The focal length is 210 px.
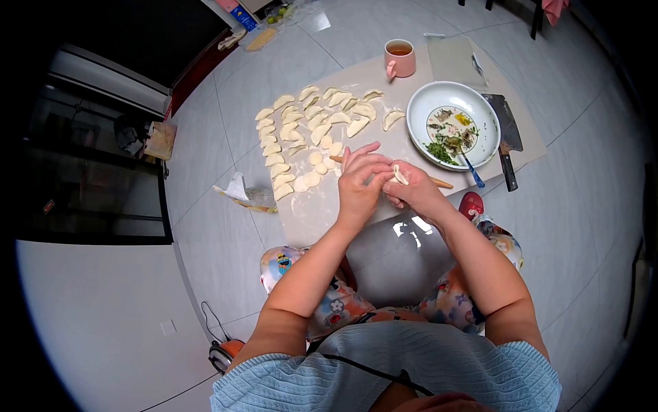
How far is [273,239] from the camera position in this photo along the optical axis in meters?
1.005

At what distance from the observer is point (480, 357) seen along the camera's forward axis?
17.7 centimetres

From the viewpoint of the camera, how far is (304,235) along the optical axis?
1.877 ft

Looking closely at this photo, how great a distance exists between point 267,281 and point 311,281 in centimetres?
12.4

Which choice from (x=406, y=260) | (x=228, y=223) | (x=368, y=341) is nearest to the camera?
(x=368, y=341)

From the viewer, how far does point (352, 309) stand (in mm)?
484

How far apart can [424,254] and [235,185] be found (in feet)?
2.585

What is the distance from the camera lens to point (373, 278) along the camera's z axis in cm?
84.4

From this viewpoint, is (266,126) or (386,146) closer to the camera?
(386,146)

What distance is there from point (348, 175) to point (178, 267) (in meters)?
1.506

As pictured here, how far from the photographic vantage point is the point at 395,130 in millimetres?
507

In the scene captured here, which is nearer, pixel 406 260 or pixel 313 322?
pixel 313 322

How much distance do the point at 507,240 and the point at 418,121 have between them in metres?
0.348

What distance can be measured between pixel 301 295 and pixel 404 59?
0.626 metres

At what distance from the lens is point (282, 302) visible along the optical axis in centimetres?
33.8

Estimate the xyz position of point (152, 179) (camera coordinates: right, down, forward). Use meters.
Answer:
(-1.640, -0.287, 1.330)

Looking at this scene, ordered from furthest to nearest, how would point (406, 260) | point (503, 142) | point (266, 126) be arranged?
point (406, 260)
point (266, 126)
point (503, 142)

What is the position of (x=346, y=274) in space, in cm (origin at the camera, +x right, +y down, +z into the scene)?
(3.6, 23.3, 77.1)

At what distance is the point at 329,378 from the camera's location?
0.202 meters

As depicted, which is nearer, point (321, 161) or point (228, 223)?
point (321, 161)

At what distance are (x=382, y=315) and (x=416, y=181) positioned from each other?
1.028 ft

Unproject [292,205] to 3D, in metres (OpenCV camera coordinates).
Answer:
(-0.123, -0.019, 0.577)

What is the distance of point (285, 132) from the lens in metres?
0.592
